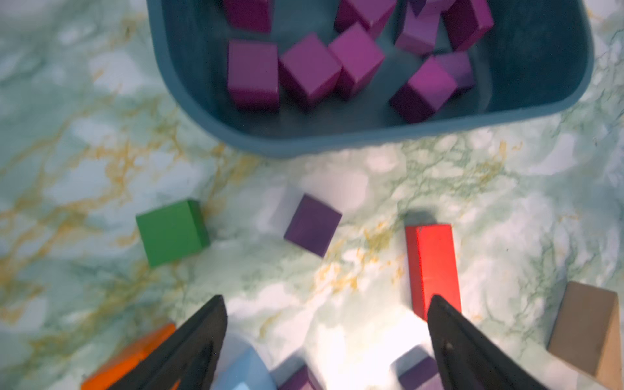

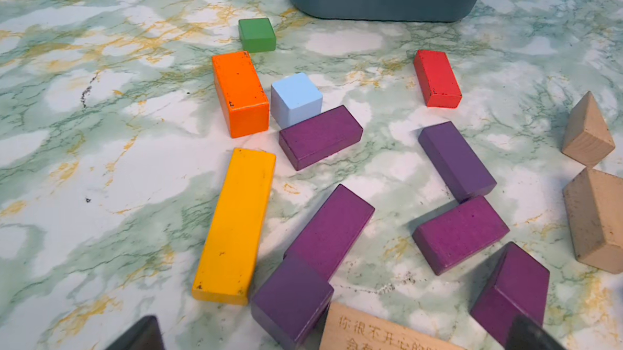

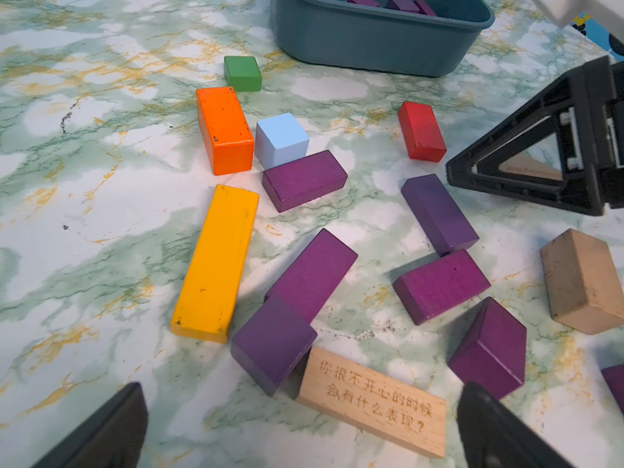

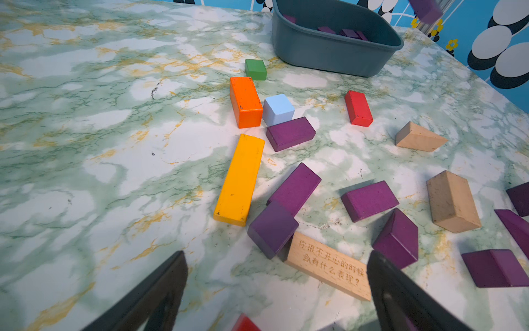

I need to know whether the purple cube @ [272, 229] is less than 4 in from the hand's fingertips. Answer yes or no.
Yes
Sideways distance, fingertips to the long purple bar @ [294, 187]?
Right: 0.9 in
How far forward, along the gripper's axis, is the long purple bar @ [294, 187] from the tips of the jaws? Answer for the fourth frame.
3.8 in
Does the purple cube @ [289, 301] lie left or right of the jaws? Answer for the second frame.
Left
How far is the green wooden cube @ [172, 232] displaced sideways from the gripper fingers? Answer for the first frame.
Left: 3.5 in
